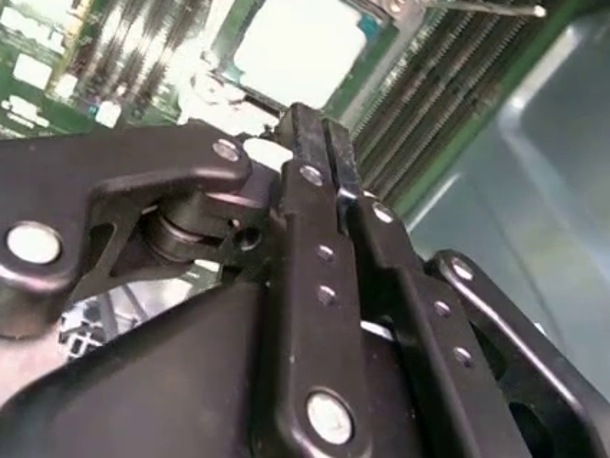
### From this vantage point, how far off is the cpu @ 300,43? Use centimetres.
22.5 cm.

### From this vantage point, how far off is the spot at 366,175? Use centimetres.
26.9 cm.

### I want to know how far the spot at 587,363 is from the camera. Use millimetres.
166 mm.

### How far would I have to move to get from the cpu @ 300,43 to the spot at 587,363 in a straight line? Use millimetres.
149 mm.

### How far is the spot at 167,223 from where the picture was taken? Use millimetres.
106 mm.

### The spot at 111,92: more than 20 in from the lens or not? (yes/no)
No.

